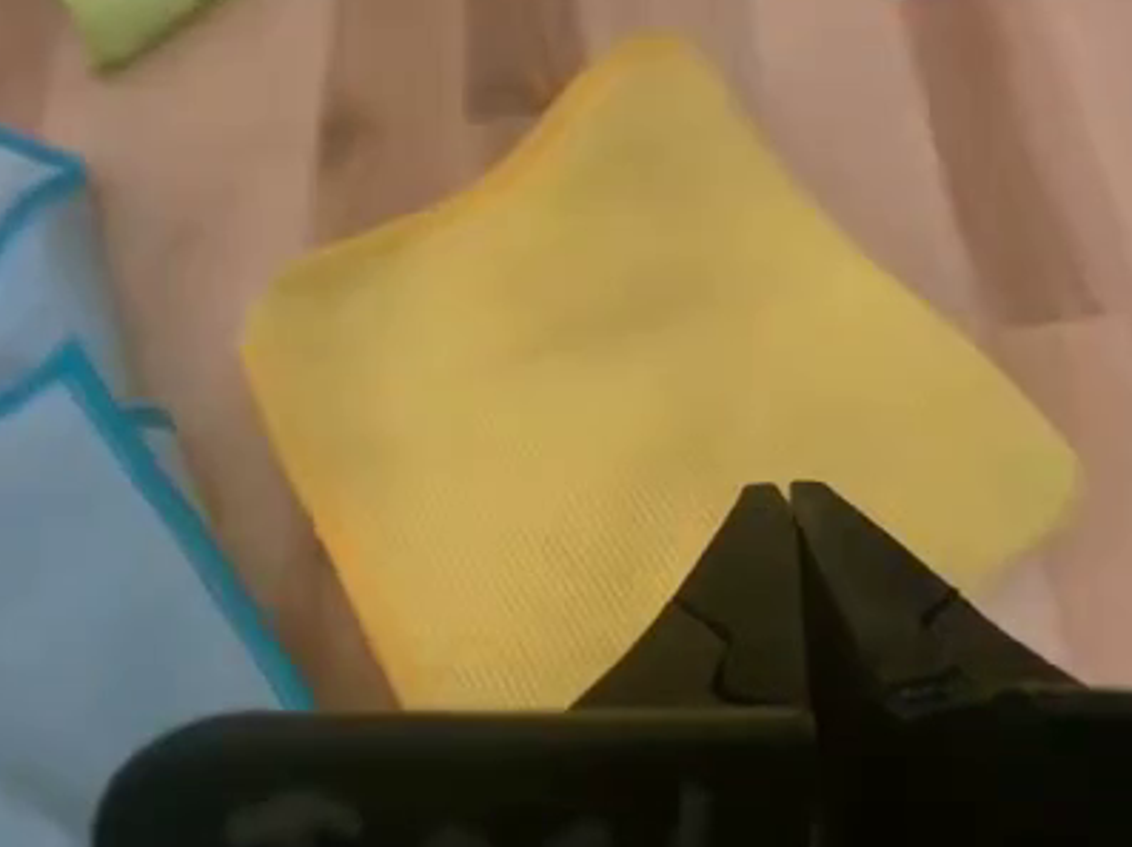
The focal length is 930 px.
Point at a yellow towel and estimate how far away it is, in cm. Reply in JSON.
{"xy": [620, 386], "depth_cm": 23.1}
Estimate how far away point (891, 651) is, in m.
0.07
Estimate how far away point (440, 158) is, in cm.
26.4
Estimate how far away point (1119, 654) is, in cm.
19.9
